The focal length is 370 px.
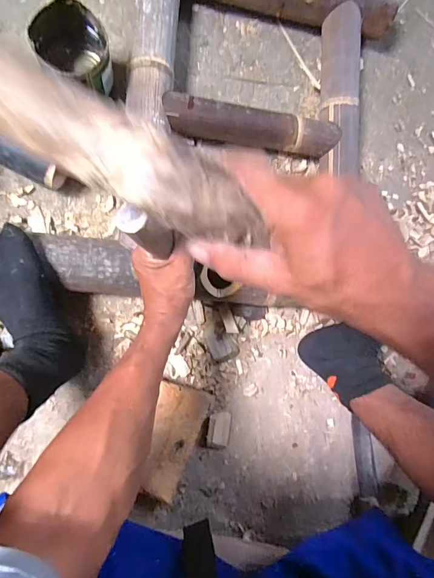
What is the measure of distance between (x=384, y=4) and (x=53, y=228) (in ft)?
2.21

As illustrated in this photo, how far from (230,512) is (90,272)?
451 mm

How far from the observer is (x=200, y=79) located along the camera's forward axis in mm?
638

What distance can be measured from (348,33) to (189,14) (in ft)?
0.91

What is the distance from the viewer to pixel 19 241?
0.46 metres

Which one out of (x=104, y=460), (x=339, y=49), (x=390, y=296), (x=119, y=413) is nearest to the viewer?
(x=390, y=296)

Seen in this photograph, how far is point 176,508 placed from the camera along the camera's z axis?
0.59 meters

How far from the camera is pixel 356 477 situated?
2.138 ft

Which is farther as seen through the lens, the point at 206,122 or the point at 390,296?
the point at 206,122

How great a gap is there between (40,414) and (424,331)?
54.6cm

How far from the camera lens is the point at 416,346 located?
0.21 metres

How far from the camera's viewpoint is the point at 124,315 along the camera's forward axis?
595 millimetres

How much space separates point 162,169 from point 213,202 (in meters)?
0.04

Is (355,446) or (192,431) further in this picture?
(355,446)

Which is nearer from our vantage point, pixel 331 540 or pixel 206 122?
pixel 331 540

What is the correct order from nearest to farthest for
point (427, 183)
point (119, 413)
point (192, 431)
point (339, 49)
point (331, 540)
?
point (119, 413)
point (331, 540)
point (192, 431)
point (339, 49)
point (427, 183)

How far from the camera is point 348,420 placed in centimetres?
66.4

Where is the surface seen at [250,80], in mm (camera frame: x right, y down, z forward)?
(60, -380, 670)

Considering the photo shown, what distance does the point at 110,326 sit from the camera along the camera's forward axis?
1.929ft

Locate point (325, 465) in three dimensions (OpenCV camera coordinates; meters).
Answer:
(0.192, 0.312, 0.649)

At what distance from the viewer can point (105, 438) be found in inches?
12.63

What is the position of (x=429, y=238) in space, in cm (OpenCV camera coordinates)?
(41.8, -9.9, 72.3)

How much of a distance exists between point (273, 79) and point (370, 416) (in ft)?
1.96
